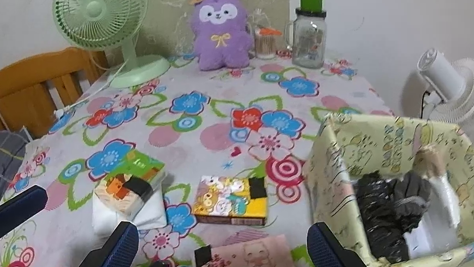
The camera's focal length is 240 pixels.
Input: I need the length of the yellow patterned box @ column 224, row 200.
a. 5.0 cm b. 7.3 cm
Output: b
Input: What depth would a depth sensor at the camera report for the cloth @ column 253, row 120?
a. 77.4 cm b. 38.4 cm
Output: b
